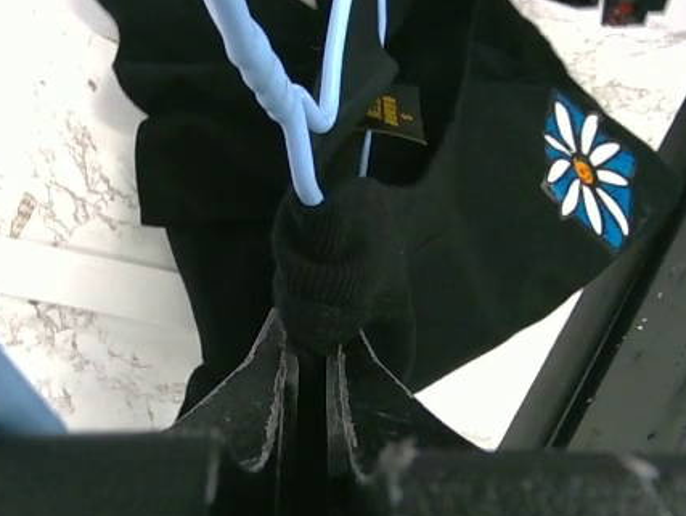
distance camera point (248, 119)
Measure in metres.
Around 0.347 m.

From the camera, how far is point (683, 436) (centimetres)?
Approximately 38.8 cm.

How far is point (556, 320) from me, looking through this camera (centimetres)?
Looks like 39.1 cm.

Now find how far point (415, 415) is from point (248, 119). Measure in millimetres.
About 286 mm apart.

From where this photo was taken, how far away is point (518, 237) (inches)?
The camera is 13.8 in from point (518, 237).

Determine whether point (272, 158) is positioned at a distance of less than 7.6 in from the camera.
no

